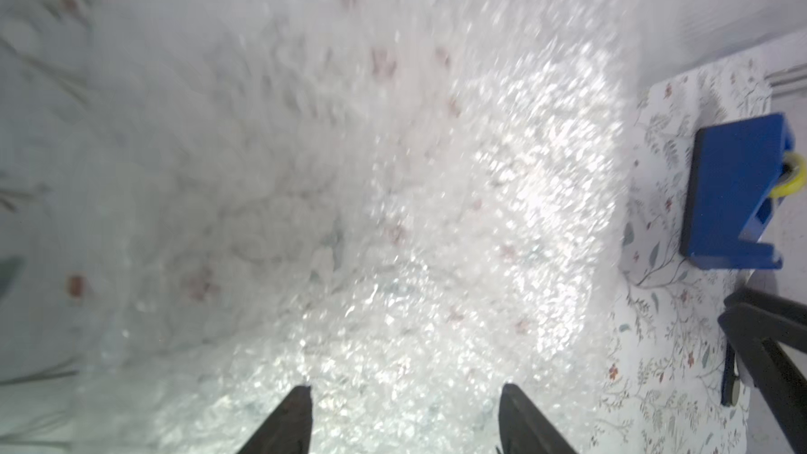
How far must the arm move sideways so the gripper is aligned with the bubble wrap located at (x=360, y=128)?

Something like 2.5 centimeters to the left.

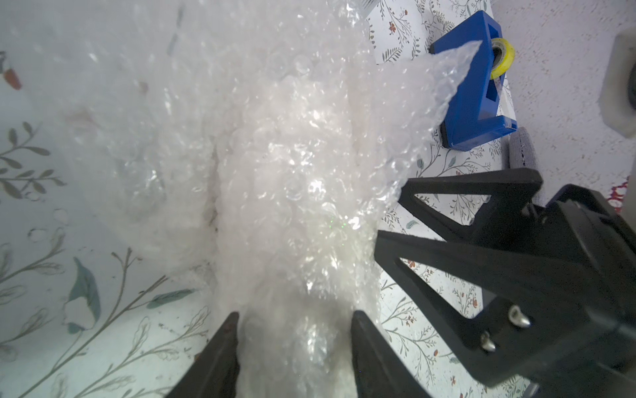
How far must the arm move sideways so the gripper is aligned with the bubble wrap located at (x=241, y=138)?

Something like 2.6 centimeters to the left.

